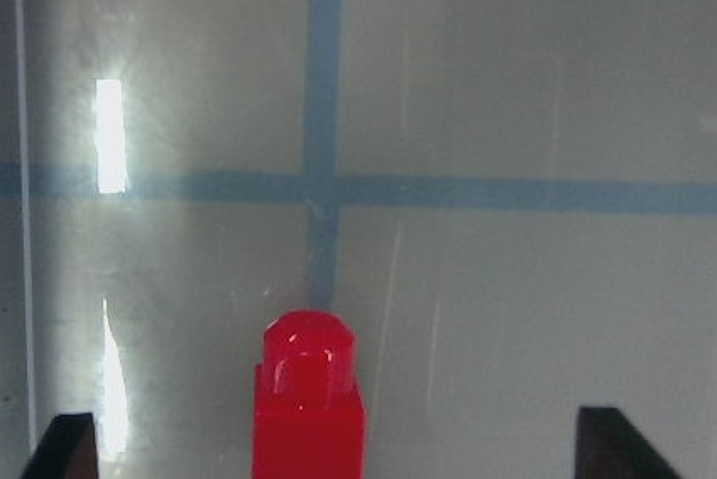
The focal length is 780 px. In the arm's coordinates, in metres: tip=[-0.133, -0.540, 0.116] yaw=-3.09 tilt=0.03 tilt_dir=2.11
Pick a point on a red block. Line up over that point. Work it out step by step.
Red block: at (306, 452)
Going straight down, the gripper lands at: (302, 271)
Error right in the image ≈ -0.001 m
Error up in the image ≈ -0.051 m
Image right, in the arm's axes = (cos(yaw), sin(yaw)) = (cos(-3.09), sin(-3.09)) = (-0.999, -0.052)
Image up, in the arm's axes = (-sin(yaw), cos(yaw)) = (0.052, -0.999)
Move = error right * image right + error up * image up = -0.001 * (-0.999, -0.052) + (-0.051) * (0.052, -0.999) = (-0.002, 0.051) m
Target = tip + move = (-0.133, -0.540) + (-0.002, 0.051) = (-0.135, -0.489) m
Distance to move = sqrt((-0.002)^2 + 0.051^2) = 0.051 m
Lined up already (within 0.02 m)? 0.051 >= 0.02, so no
